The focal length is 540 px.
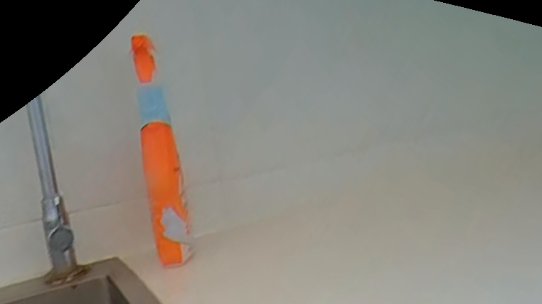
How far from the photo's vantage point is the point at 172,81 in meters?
0.779

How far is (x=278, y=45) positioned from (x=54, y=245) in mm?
337

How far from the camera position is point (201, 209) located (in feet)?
2.629

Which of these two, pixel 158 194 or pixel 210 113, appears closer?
pixel 158 194

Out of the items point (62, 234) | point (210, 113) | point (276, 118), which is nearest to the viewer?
point (62, 234)

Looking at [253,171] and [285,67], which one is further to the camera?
[253,171]

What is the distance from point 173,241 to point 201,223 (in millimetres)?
197

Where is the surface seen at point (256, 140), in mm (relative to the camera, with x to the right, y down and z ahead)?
(-19, -15, 713)

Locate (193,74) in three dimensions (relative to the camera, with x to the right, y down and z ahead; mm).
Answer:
(-107, -108, 747)

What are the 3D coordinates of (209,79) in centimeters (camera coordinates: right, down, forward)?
(-8.4, -9.8, 73.3)

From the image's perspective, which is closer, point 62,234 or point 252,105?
point 62,234

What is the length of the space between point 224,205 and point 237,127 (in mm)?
127

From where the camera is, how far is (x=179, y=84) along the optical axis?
2.521 ft

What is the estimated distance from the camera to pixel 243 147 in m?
0.732

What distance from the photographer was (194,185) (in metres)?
0.799

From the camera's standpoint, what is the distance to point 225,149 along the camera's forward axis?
2.469ft

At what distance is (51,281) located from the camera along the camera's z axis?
61.1 centimetres

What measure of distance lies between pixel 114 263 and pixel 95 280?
0.051 meters

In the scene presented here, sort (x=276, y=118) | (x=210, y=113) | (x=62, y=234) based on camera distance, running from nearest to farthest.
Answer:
(x=62, y=234), (x=276, y=118), (x=210, y=113)

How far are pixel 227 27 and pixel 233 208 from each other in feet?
0.845

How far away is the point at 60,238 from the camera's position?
59.4 centimetres

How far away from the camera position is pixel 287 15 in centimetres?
59.7

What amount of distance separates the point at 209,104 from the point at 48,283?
30.4 centimetres
